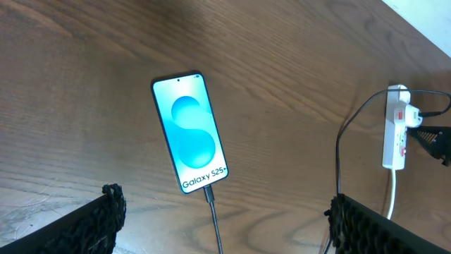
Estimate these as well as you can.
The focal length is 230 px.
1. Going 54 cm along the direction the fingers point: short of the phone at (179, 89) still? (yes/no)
no
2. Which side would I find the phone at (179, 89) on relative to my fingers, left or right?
left
